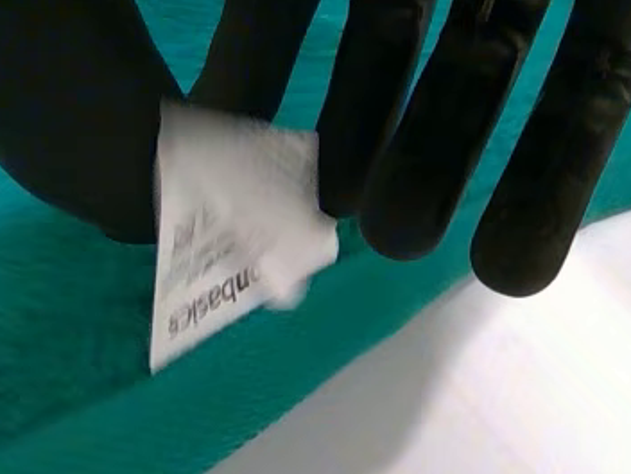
The spot at pixel (406, 329) vs the spot at pixel (278, 431): is the first one nearer the camera? Format: JSON Answer: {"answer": false}
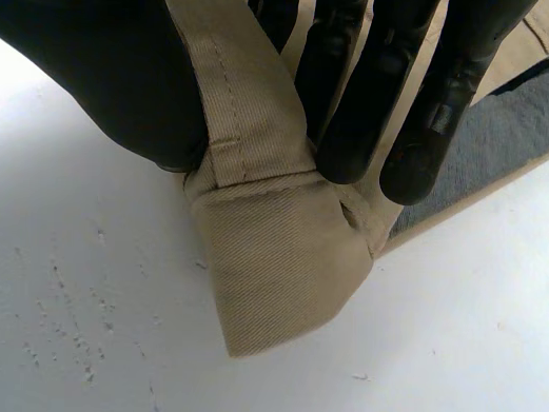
The spot at pixel (409, 265) vs the spot at pixel (16, 331): is the first one nearer the camera? Format: JSON Answer: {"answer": false}
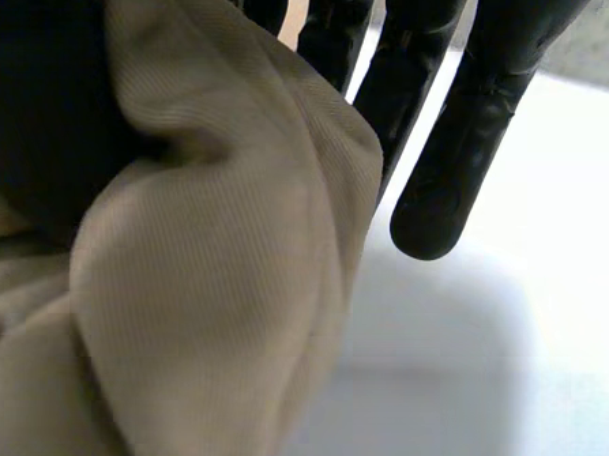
The spot at pixel (303, 422) vs the spot at pixel (517, 202): is the first one nearer the camera? Format: JSON Answer: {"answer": true}
